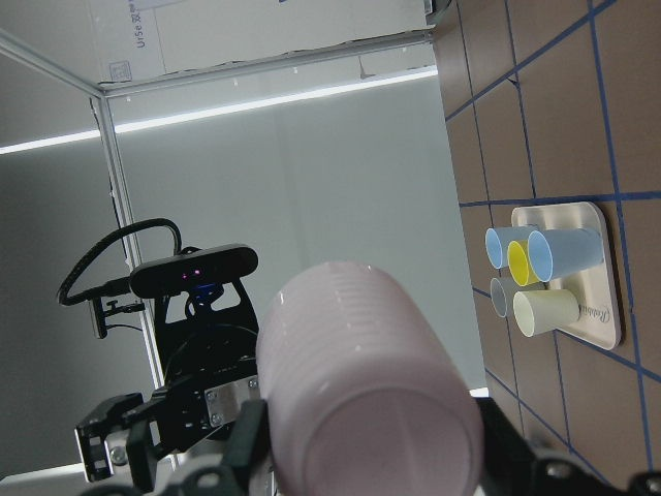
Looking through the camera, the surface at [357, 460] is about 0.12 m away.
The surface at [600, 92] appears at a camera distance of 0.63 m.
The camera's distance to the surface at [203, 473] comes out to 0.11 m.
Of the surface at [416, 26] and the surface at [560, 285], the one farther from the camera is the surface at [416, 26].
The surface at [605, 185] appears at a camera distance of 0.65 m.
The distance from the camera to the surface at [601, 355] is 0.74 m.
